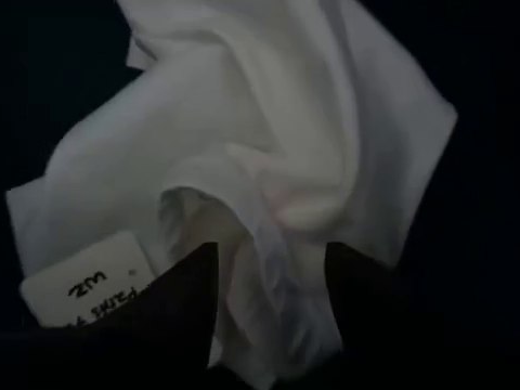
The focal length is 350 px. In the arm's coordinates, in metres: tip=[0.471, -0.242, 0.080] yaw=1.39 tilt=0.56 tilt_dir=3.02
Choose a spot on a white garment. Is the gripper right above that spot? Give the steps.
White garment: at (262, 234)
Going straight down, the gripper lands at: (270, 257)
Offset right in the image ≈ -0.002 m
Offset up in the image ≈ 0.008 m
Image right, in the arm's axes = (cos(yaw), sin(yaw)) = (cos(1.39), sin(1.39)) = (0.180, 0.984)
Image up, in the arm's axes = (-sin(yaw), cos(yaw)) = (-0.984, 0.180)
Move = offset right * image right + offset up * image up = -0.002 * (0.180, 0.984) + 0.008 * (-0.984, 0.180) = (-0.008, -0.001) m
Target = tip + move = (0.471, -0.242) + (-0.008, -0.001) = (0.463, -0.243) m
Length of the move = sqrt((-0.008)^2 + (-0.001)^2) = 0.008 m
Lined up (within 0.02 m)? 0.008 < 0.02, so yes
